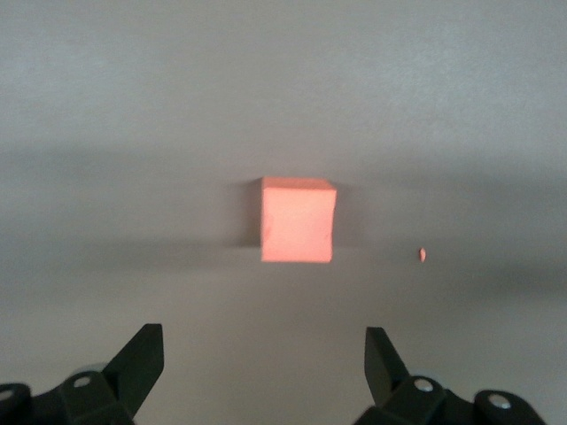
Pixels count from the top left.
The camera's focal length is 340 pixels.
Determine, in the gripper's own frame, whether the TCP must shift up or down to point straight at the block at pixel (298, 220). Up.
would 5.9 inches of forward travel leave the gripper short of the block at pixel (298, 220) No.
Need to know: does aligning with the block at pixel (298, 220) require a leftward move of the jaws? No.
